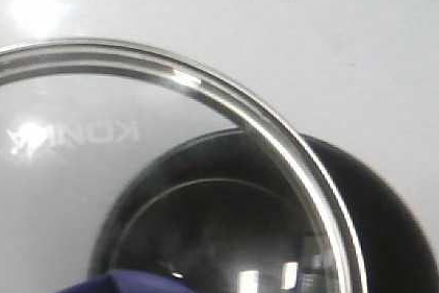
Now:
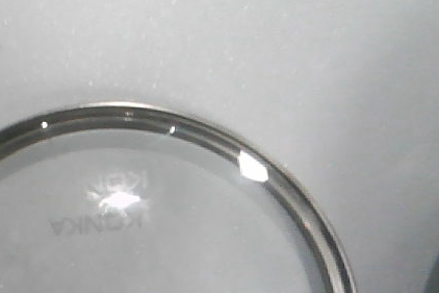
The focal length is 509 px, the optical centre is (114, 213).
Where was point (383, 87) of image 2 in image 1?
[43, 197]
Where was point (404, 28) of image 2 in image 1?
[46, 165]
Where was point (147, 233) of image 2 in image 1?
out of view
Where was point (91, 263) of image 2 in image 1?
out of view
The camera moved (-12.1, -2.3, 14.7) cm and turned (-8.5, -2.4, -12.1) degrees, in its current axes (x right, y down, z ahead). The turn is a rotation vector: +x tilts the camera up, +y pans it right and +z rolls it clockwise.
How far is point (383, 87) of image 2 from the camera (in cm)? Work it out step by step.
Match in image 1: (43, 197)
Lens distortion: small
Without the rotation = (43, 197) rotated by (8.5, 2.4, 12.1) degrees = (76, 109)
Shift in x = 76 - 383 = -307 px
Pixels from centre = 76 - 114 = -38 px
Depth = (focal length * move right - pixels from centre * move ahead) / shift = (509 * (-12.1) - (-38) * 14.7) / (-307) = (-6158.9 - (-558.6)) / (-307) = -5600.3 / (-307) = 18.2 cm
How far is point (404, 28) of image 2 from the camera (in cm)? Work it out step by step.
Match in image 1: (46, 165)
Lens distortion: small
Without the rotation = (46, 165) rotated by (8.5, 2.4, 12.1) degrees = (86, 77)
Shift in x = 86 - 404 = -318 px
Pixels from centre = 86 - 114 = -28 px
Depth = (focal length * move right - pixels from centre * move ahead) / shift = (509 * (-12.1) - (-28) * 14.7) / (-318) = (-6158.9 - (-411.6)) / (-318) = -5747.3 / (-318) = 18.1 cm
